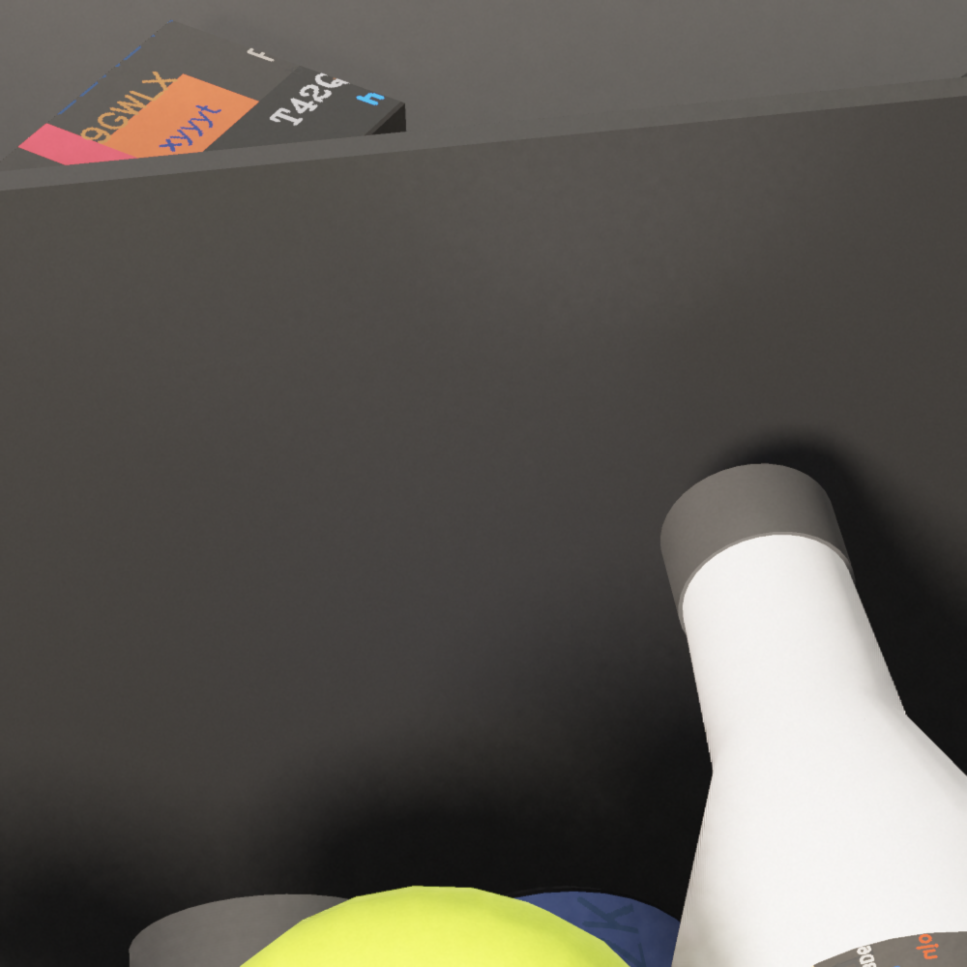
The point at 160,303 is it farther from camera than the point at 454,879?
=> No
how far away is the point at 256,812 from the point at 859,34
Use cm.
=> 39.1 cm
Distance from the point at 663,787 to the point at 160,303 (cm)?
=> 15.9 cm
Distance from camera to the point at 859,34 minus distance to the point at 663,787: what is it (cm)?
=> 29.4 cm
depth from camera for the point at 256,812
Use cm.
=> 61.1 cm
In this picture, how far from the camera is the point at 680,710 (cm)?
=> 60.8 cm
camera to the point at 449,305 distance pls
Use cm.
=> 53.4 cm
